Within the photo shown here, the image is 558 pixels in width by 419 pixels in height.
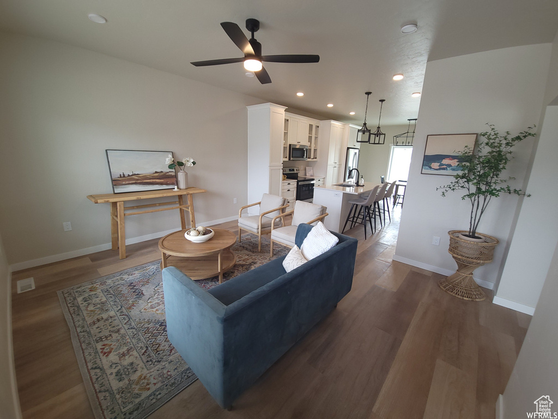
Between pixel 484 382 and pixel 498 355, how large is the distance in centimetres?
38

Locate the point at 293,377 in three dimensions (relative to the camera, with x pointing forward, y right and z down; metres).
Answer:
(1.47, 0.10, 1.13)

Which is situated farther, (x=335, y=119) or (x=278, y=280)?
(x=335, y=119)

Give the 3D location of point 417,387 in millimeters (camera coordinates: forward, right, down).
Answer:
(1439, 906, 1164)

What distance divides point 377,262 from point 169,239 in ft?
9.10

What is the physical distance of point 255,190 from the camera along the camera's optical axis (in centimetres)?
496

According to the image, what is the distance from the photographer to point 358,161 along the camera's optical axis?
8.04 meters

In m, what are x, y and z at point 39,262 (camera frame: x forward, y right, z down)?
(2.72, -2.97, 0.65)

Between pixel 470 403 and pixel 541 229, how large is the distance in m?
1.75

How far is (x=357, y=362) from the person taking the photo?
5.24 ft

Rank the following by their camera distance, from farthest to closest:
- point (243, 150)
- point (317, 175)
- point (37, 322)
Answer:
point (317, 175), point (243, 150), point (37, 322)

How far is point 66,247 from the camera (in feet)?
9.53

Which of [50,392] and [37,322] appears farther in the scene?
[37,322]

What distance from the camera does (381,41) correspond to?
2193mm

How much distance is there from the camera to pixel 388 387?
143 cm

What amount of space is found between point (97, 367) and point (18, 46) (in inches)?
130

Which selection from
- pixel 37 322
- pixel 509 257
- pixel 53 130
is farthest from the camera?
pixel 53 130

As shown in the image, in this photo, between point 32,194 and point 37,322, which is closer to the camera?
point 37,322

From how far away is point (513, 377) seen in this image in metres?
1.21

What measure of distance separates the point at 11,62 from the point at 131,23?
1.46 meters

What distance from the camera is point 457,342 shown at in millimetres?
1802

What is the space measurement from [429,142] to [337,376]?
2.74 metres

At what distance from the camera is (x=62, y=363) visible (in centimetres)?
153
